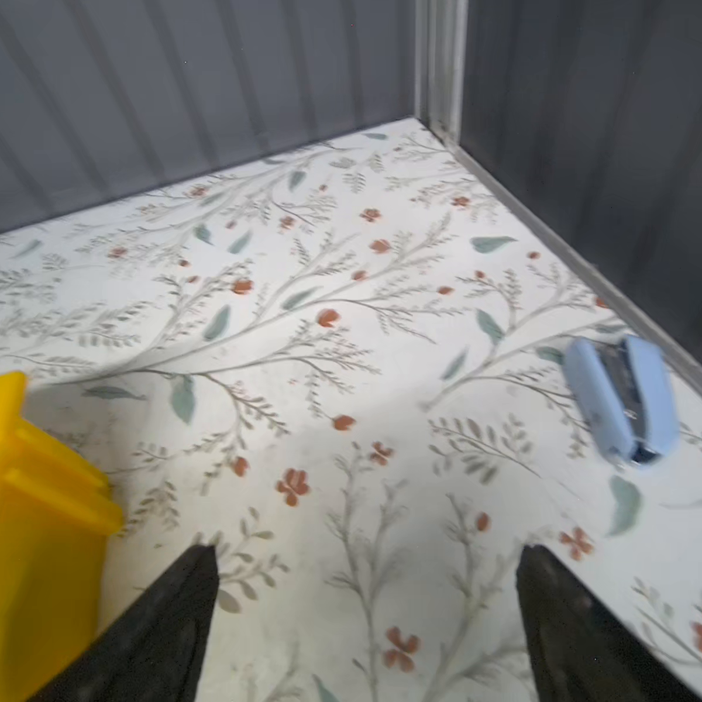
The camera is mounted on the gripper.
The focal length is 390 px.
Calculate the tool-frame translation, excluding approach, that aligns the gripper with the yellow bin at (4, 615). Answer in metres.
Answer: The gripper should go 0.115 m to the left and 0.038 m down.
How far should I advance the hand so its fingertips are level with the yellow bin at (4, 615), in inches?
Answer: 0.4 in from the fingertips.
